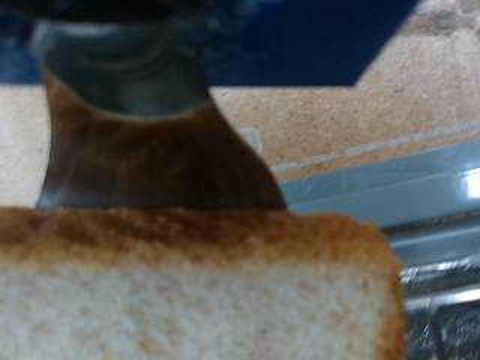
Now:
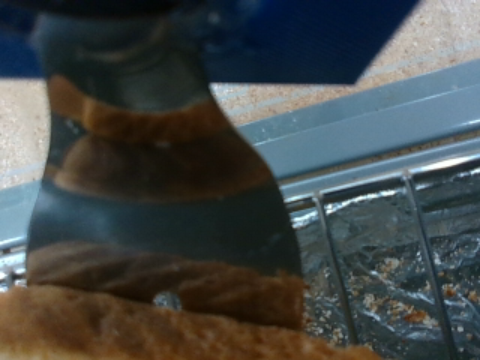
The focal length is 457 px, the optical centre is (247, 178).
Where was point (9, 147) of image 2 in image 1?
[10, 179]
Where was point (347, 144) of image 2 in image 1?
[360, 217]
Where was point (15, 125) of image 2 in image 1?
[17, 157]
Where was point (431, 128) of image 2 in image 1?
[444, 206]
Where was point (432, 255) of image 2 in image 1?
[440, 329]
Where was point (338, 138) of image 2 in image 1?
[351, 210]
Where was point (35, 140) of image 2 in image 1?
[37, 173]
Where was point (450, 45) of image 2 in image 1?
[458, 101]
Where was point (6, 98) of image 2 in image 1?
[9, 129]
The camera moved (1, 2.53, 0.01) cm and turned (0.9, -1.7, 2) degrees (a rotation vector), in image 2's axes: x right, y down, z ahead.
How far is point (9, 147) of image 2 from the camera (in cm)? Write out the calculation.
Same point in image 1: (10, 179)
Lens distortion: small
With the camera's turn undone = (10, 179) rotated by (-0.9, 1.7, -2) degrees = (27, 194)
Disparity in y = 194 − 147 = 47 px
Pixels from centre = 194 − 178 = 16 px
Depth = (focal length × move down − pixels from centre × move ahead) / disparity = (457 × 2.53 − 16 × 0.01) / 47 = (1156.21 − 0.16) / 47 = 1156.05 / 47 = 24.6 cm
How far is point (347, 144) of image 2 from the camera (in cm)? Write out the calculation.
Same point in image 1: (360, 217)
Lens distortion: small
With the camera's turn undone = (360, 217) rotated by (-0.9, 1.7, -2) degrees = (376, 220)
Disparity in y = 220 − 144 = 76 px
Pixels from centre = 220 − 178 = 42 px
Depth = (focal length × move down − pixels from centre × move ahead) / disparity = (457 × 2.53 − 42 × 0.01) / 76 = (1156.21 − 0.42) / 76 = 1155.79 / 76 = 15.2 cm
